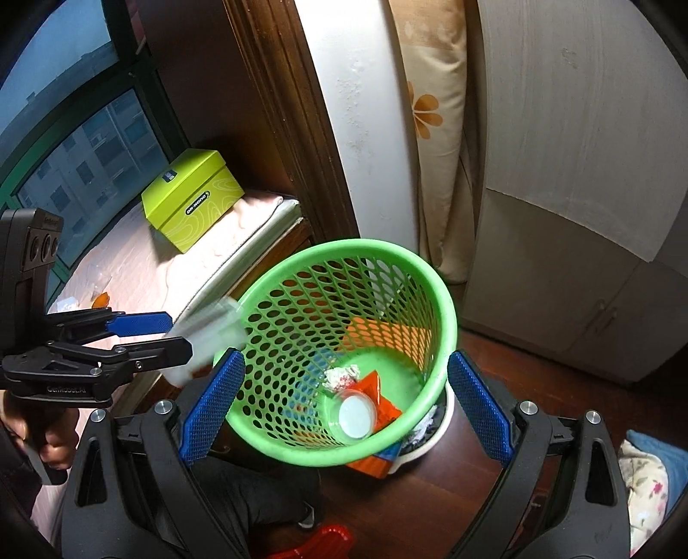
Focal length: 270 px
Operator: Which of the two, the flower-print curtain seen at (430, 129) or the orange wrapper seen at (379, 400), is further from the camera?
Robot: the flower-print curtain
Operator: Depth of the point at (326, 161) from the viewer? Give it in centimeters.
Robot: 34.8cm
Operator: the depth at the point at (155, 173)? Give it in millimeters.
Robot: 734mm
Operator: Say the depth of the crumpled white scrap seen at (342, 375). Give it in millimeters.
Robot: 429mm
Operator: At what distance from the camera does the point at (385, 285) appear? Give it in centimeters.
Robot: 35.9cm
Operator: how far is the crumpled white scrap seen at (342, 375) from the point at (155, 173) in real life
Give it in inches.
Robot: 36.9in
